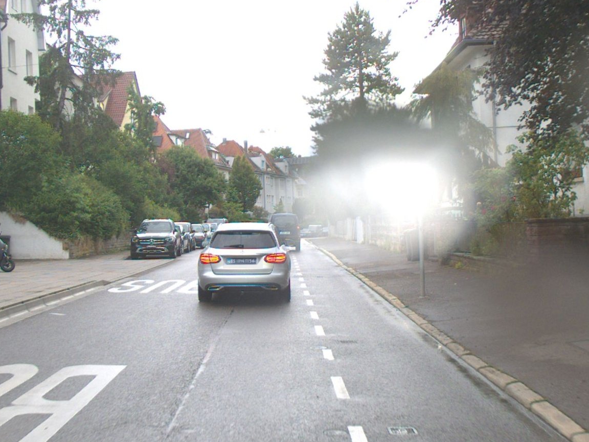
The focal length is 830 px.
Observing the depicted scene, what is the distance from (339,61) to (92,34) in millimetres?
24931

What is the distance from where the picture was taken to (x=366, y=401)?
22.9 feet

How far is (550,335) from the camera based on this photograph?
9425mm

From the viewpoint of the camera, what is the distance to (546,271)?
46.8 feet

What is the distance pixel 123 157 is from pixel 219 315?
123 feet

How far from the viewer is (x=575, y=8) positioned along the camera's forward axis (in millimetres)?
8246

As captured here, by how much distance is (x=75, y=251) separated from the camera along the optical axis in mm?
34079

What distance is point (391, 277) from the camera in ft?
62.5

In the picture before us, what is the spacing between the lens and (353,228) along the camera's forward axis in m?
56.2

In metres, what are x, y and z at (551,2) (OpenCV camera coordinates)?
(2.94, -2.37, 9.42)

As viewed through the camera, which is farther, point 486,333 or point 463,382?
point 486,333

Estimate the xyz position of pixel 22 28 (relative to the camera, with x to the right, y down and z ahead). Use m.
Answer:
(-14.82, -10.00, 45.00)

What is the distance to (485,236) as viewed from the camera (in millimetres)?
19241

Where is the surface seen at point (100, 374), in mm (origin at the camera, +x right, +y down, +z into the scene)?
(-1893, 1428, 8059)

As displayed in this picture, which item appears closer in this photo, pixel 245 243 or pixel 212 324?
pixel 212 324

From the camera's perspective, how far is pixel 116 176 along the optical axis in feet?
148

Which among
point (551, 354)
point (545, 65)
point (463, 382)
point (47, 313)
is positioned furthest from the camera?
point (47, 313)

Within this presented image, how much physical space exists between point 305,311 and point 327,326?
2268 millimetres

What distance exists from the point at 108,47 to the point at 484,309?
33.6 metres

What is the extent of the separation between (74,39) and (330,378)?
36107mm

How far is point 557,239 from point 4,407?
406 inches

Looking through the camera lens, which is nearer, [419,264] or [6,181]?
[419,264]

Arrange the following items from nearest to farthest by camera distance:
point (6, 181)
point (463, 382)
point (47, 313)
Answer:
point (463, 382) < point (47, 313) < point (6, 181)
